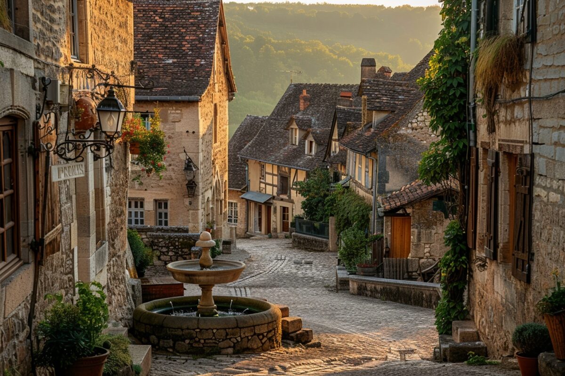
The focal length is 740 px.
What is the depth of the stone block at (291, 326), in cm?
1185.2
